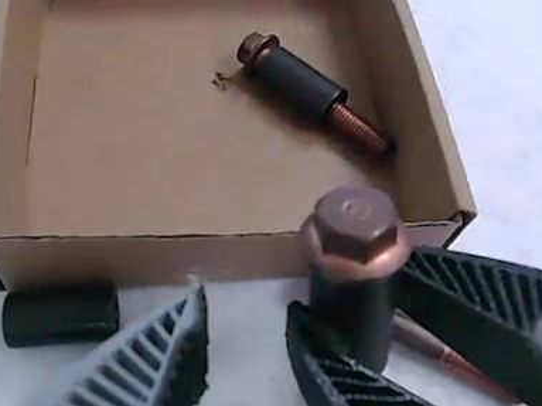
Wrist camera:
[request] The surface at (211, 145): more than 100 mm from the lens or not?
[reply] Yes.
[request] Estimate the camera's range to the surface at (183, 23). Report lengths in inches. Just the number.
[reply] 11.0
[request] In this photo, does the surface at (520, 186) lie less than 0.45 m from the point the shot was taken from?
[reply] Yes.
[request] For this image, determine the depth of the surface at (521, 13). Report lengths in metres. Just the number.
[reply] 0.296
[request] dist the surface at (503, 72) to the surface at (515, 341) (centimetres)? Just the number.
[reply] 18.1
